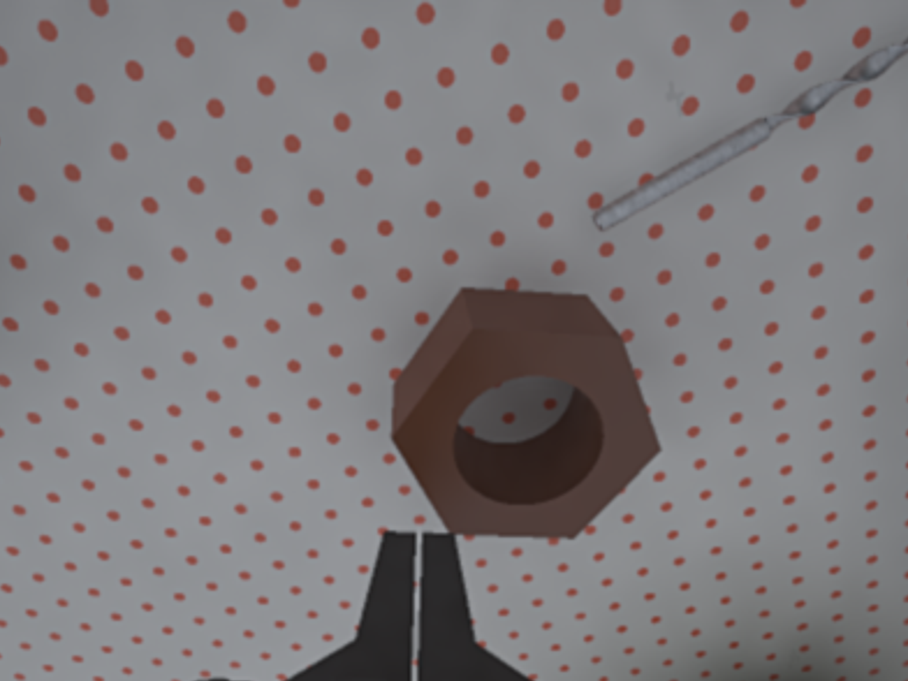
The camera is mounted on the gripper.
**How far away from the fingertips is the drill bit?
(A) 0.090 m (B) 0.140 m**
A

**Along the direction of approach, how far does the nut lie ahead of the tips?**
0.023 m

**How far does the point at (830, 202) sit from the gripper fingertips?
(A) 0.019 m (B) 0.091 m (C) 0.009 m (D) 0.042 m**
B

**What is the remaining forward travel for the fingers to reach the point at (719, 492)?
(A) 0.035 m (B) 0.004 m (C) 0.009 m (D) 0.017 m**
A

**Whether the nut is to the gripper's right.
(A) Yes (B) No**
A

